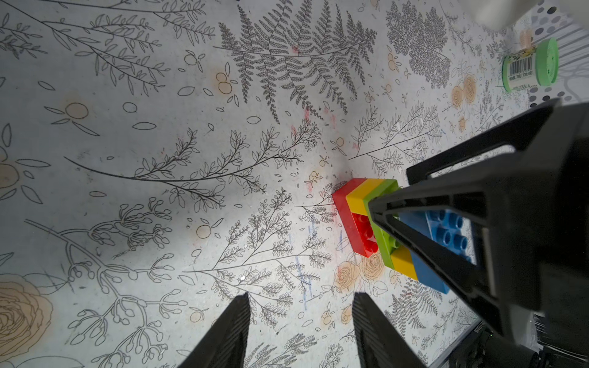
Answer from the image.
Q1. how much distance between gripper fingers and the yellow brick near (354, 198)
No need to be exact. Reply in plain English.
A1. Right now, the yellow brick near (354, 198) is 95 mm from the gripper tips.

